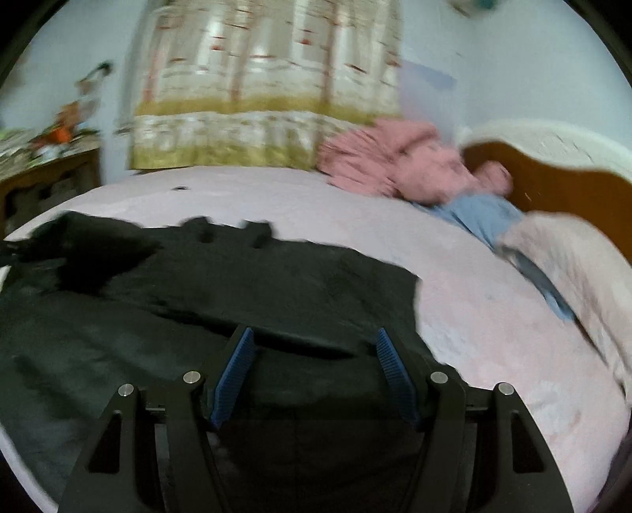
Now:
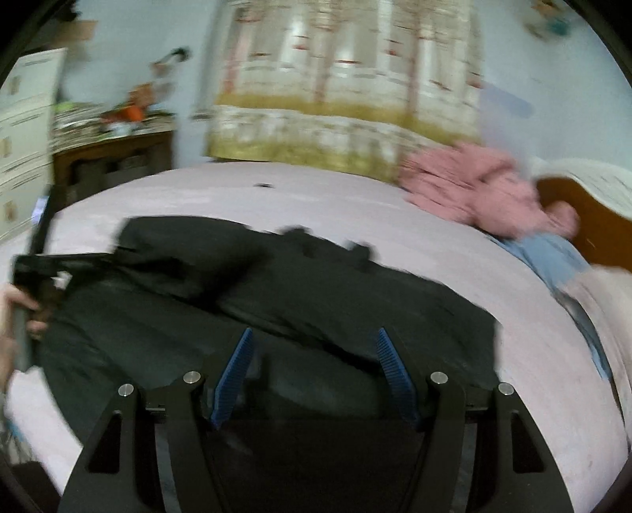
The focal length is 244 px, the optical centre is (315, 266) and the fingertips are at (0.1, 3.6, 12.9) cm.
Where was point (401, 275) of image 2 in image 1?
[300, 245]
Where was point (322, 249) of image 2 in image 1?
[218, 234]
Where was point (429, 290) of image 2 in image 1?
[333, 256]
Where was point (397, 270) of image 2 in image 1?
[296, 241]
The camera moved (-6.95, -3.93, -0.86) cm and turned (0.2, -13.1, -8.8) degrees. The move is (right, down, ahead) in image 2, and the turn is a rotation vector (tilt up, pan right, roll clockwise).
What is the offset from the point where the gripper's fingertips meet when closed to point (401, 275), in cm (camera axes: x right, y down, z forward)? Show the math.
Same point in image 1: (300, 245)
Lens distortion: too large to triangulate
Depth by eye: about 34.7 cm
Right of the camera: about 12.8 cm
Down from the camera: about 1.4 cm
Offset = (right, down, depth) - fingertips = (12.8, 1.4, 34.7) - (0.1, 3.6, 12.9) = (12.7, -2.2, 21.8) cm
If I closed now, would that point be between the fingertips? no
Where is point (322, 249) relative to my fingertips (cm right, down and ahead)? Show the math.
Same point in image 1: (218, 234)
Lens distortion: too large to triangulate
Depth by eye: about 39.1 cm
Right of the camera = (x - centre x) * depth / focal length = (322 - 315) * 39.1 / 244 = 1.1 cm
Down from the camera = (y - centre y) * depth / focal length = (249 - 266) * 39.1 / 244 = -2.7 cm
Offset = (right, down, depth) - fingertips = (1.1, -2.7, 39.1) - (0.1, 3.6, 12.9) = (1.0, -6.3, 26.2) cm
If I closed now, would that point be between the fingertips? no
